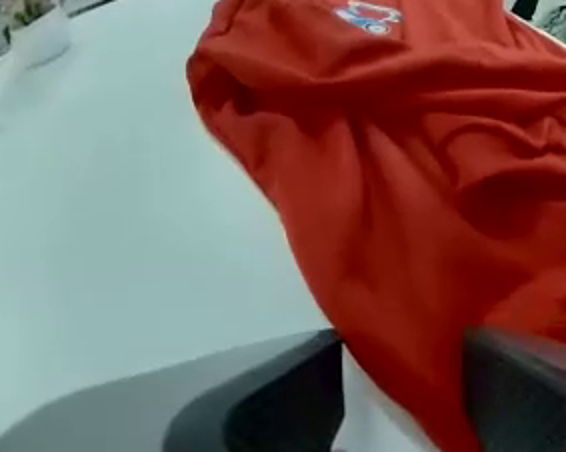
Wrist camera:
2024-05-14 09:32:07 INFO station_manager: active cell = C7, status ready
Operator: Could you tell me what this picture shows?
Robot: A gripper with dark fingertips is reaching over a pale, smooth surface toward a piece of red cloth with a small vehicle-like motif on it.
Operator: So how far away from us is pixel <439, 235> in this picture? [centimeters] Just the number.
Robot: 12.0
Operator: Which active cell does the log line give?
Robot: C7
Operator: Is the printed motif located at <363, 11> more than 10cm from where the picture was taken?
Robot: Yes
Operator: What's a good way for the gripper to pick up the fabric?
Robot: Pinch a raised fold and lift gently.
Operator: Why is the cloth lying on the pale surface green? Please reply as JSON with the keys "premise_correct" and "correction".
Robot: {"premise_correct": false, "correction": "The cloth is red, not green."}
Operator: What's the as-the-crow-flies distance from pixel <305, 89> to the printed motif located at <363, 11>? [centimeters] Just the number.
Robot: 16.6
